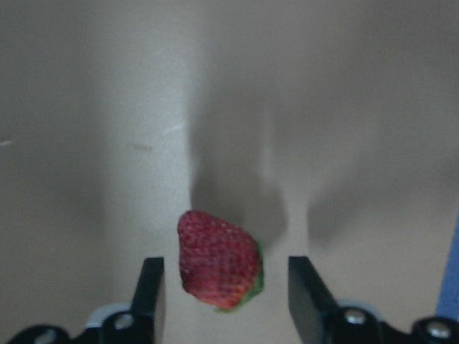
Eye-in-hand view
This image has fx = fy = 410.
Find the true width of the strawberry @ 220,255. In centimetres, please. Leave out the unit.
3.1
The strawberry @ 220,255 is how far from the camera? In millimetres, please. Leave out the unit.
148
